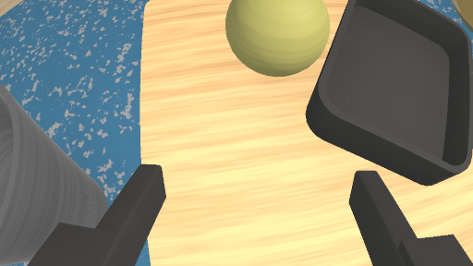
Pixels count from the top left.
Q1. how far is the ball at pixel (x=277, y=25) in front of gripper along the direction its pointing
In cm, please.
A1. About 4.2 centimeters along the axis.

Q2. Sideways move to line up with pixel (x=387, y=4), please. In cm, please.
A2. Around 11.1 centimeters to the right.

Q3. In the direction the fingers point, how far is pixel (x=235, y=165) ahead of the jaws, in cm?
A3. I'd say 3.8 centimeters.

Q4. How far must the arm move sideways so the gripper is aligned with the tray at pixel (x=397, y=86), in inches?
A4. Best guess: 4.2 inches to the right.

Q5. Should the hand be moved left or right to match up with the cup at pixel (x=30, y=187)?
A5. Confirmed: left.

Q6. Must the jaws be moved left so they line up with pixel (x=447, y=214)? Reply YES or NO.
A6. NO

